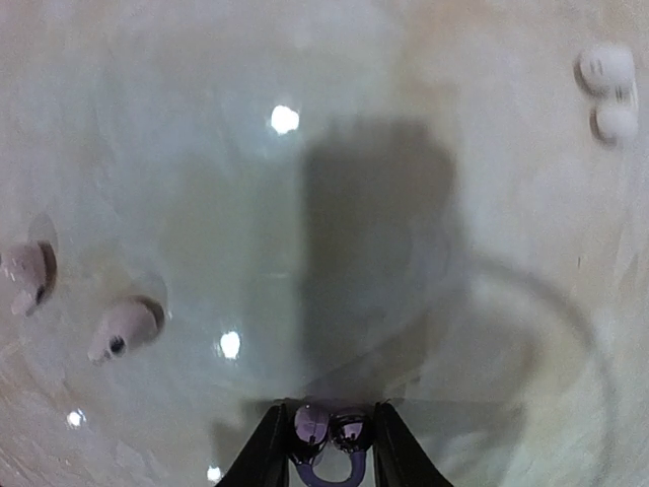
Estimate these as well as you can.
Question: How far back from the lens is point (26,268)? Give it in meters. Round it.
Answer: 0.07

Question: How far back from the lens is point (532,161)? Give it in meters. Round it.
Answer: 0.08

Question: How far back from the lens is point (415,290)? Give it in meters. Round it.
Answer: 0.09

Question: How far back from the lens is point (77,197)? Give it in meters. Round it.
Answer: 0.08

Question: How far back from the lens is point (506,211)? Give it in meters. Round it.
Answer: 0.08

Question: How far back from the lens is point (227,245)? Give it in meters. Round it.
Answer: 0.08

